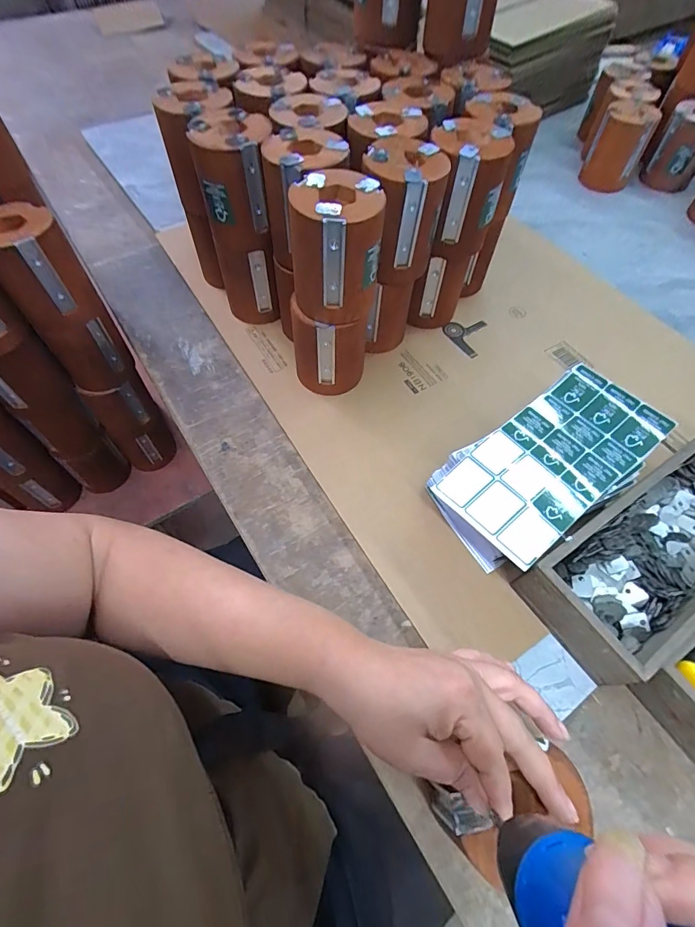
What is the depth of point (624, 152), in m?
0.662
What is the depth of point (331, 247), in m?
0.346
